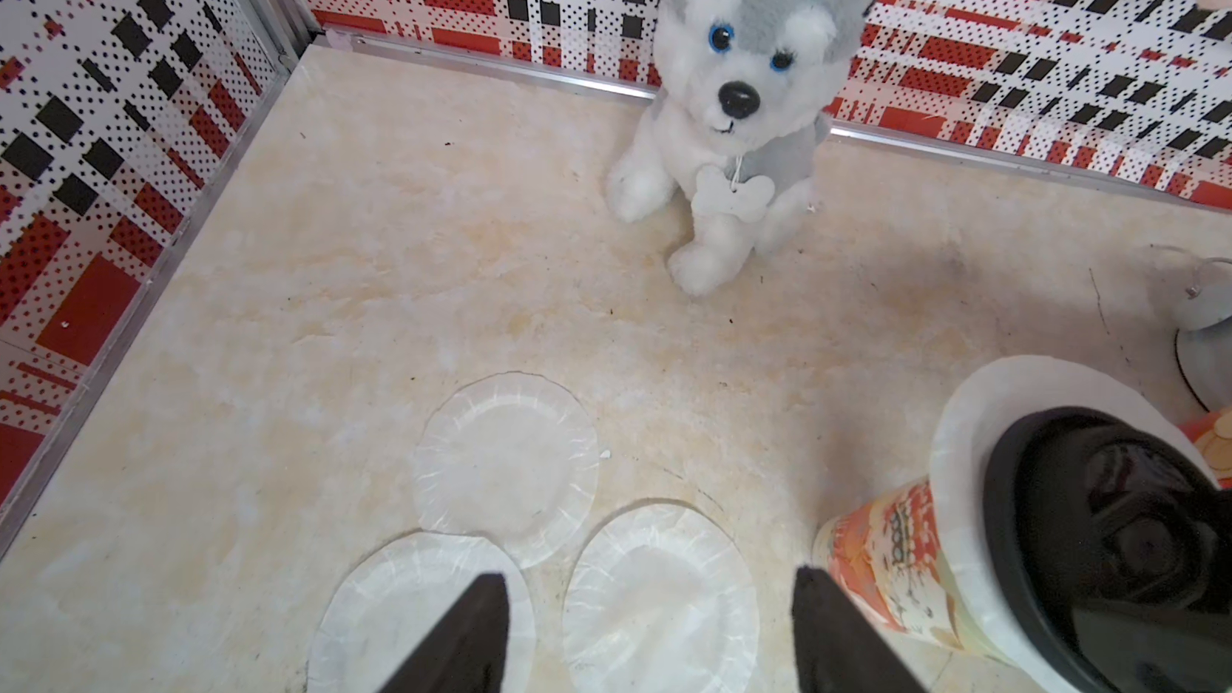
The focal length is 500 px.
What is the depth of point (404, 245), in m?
0.391
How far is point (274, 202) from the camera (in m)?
0.392
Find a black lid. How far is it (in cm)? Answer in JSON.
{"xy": [1102, 512], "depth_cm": 15.5}
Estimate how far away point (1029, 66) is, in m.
0.485
